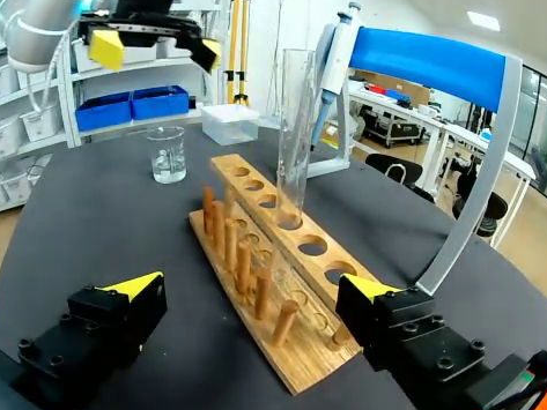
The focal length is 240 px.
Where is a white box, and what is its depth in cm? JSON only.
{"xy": [229, 123], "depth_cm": 52.5}
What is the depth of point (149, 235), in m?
0.287
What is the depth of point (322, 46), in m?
0.318
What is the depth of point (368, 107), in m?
2.959
